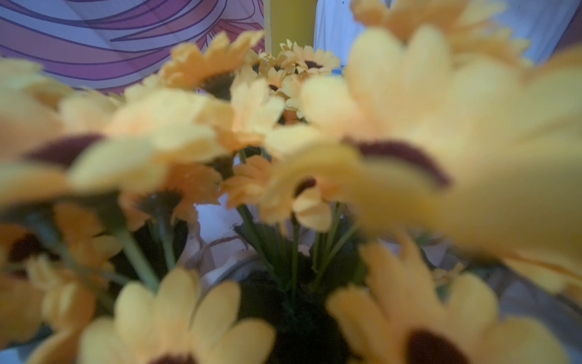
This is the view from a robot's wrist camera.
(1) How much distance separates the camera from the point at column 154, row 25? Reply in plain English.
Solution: In camera coordinates, the point at column 154, row 25 has a depth of 0.419 m.
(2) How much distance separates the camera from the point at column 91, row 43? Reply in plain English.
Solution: In camera coordinates, the point at column 91, row 43 has a depth of 0.366 m.
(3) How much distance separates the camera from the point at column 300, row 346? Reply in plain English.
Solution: In camera coordinates, the point at column 300, row 346 has a depth of 0.061 m.
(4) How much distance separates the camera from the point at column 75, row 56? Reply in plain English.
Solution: In camera coordinates, the point at column 75, row 56 has a depth of 0.357 m.
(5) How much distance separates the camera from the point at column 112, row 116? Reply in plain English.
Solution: In camera coordinates, the point at column 112, row 116 has a depth of 0.061 m.
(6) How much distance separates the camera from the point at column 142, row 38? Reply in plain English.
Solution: In camera coordinates, the point at column 142, row 38 has a depth of 0.413 m.
